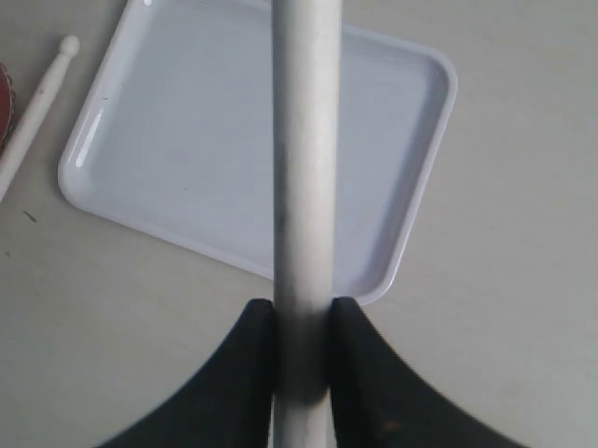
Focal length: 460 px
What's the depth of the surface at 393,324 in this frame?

12 inches

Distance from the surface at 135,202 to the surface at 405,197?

8 inches

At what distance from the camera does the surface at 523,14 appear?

13 inches

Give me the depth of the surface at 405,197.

13 inches

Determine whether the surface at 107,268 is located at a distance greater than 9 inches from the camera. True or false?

True

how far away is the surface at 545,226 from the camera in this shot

12 inches

